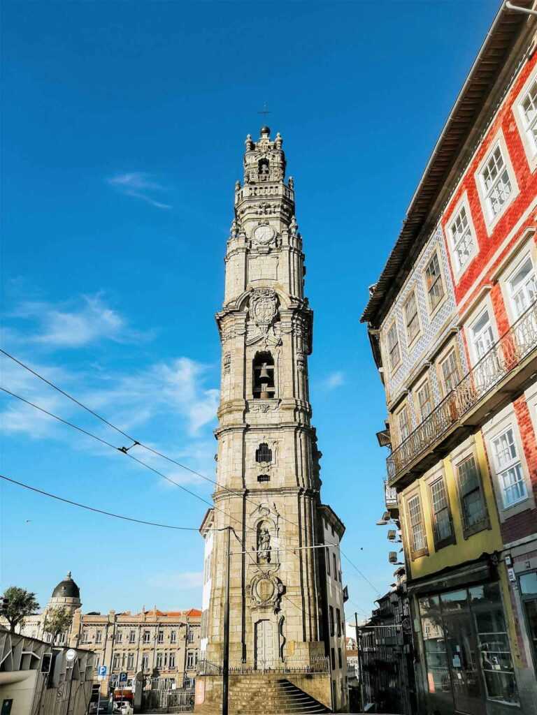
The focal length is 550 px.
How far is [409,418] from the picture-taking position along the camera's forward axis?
17.6 meters

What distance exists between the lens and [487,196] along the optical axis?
43.2 ft

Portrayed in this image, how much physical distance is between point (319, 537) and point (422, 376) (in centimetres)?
2477

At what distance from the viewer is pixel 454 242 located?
14883 millimetres

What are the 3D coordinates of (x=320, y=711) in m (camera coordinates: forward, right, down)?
(29.64, 2.78, 18.93)

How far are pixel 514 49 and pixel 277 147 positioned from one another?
4488 centimetres

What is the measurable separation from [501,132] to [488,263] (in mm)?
2885

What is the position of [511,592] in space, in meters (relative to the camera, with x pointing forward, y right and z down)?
(11.06, 4.85, 4.69)

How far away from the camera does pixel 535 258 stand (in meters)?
10.9

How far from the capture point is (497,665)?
1145cm

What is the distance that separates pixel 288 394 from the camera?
39.3 m

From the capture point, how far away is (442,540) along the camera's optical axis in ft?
47.5

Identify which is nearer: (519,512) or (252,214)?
(519,512)

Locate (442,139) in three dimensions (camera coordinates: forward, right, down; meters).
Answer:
(13.93, 4.38, -5.47)

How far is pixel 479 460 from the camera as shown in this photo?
1274 centimetres

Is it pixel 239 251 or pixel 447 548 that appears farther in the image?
pixel 239 251

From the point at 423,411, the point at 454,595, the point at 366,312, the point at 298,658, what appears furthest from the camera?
the point at 298,658

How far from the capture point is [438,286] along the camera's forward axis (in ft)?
51.8

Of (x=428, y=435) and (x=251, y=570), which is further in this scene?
(x=251, y=570)

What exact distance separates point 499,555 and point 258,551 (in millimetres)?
24881

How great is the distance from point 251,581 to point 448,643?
22000mm

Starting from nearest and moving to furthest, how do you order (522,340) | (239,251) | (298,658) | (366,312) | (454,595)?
(522,340), (454,595), (366,312), (298,658), (239,251)

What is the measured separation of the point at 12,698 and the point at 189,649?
67.4m
